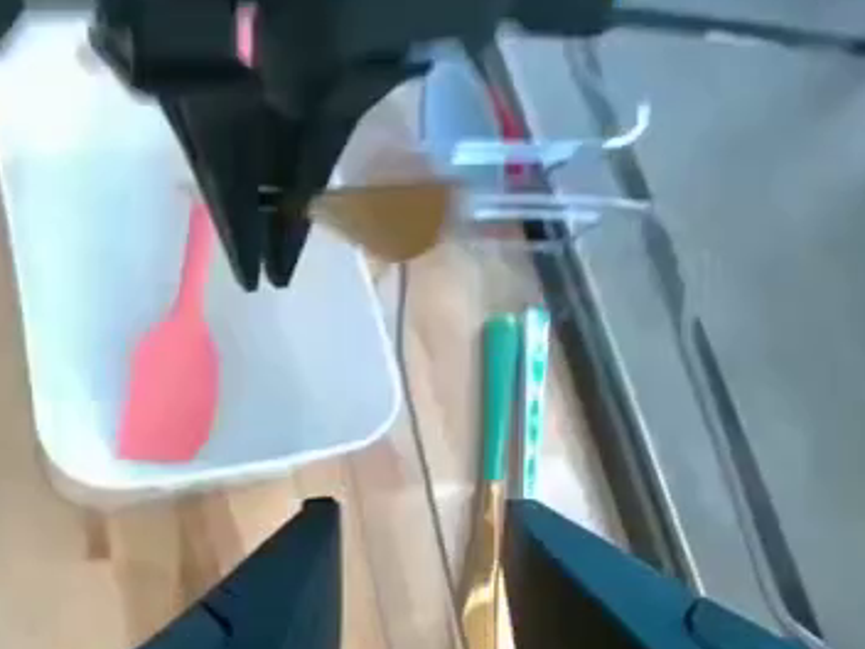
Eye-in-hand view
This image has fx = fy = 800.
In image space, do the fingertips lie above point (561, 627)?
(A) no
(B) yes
(B) yes
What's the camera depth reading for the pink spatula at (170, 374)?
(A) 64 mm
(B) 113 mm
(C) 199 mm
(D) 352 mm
(D) 352 mm
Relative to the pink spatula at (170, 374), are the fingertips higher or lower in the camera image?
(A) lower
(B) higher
(A) lower
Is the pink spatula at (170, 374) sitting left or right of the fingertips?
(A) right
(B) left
(B) left
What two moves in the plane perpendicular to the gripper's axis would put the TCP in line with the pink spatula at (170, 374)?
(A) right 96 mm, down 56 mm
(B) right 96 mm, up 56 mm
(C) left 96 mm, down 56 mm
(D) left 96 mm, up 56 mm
(C) left 96 mm, down 56 mm
